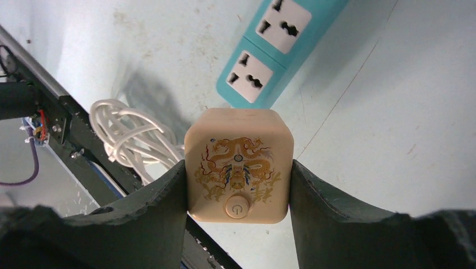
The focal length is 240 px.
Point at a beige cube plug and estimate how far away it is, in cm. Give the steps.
Pixel: (238, 165)
Edge pixels: (185, 164), (291, 167)
Span in pixels = sqrt((291 - 185)**2 + (167 - 164)**2) = 106 px
Physical span ~ 5.4 cm
Depth = focal length * physical span / span in pixels = 240 * 5.4 / 106 = 12.2 cm
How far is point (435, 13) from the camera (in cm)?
16.4
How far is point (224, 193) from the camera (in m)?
0.127
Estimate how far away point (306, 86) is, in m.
0.216
